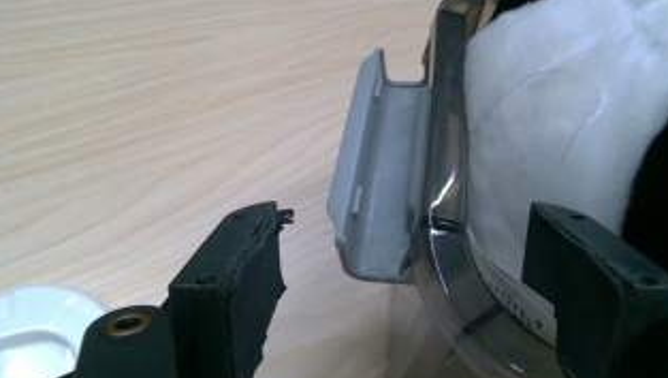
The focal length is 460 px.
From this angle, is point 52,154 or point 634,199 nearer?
point 634,199

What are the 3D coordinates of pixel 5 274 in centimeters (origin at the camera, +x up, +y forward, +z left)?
(-3.9, 21.6, 14.8)

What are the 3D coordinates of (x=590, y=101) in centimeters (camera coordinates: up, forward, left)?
(2.2, 11.4, -6.5)

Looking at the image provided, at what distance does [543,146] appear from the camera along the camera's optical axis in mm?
120

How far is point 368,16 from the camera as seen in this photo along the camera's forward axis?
0.414 m

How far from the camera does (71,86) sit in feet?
0.993

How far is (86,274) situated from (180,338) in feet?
0.577

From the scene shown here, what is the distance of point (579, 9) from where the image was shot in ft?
0.409

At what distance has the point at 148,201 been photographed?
0.827 ft

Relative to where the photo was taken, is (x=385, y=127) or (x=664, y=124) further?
(x=385, y=127)

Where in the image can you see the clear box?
(447,227)

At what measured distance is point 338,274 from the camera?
238 mm

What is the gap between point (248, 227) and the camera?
0.092 meters

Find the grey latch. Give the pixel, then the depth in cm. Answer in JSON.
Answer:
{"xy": [372, 174], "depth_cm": 14.6}

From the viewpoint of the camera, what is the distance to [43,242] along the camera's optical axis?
0.229 meters

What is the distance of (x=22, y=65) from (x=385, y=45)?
25.4cm

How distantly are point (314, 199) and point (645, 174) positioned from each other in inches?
7.22

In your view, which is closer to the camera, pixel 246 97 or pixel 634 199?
pixel 634 199

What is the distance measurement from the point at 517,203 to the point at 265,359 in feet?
0.441
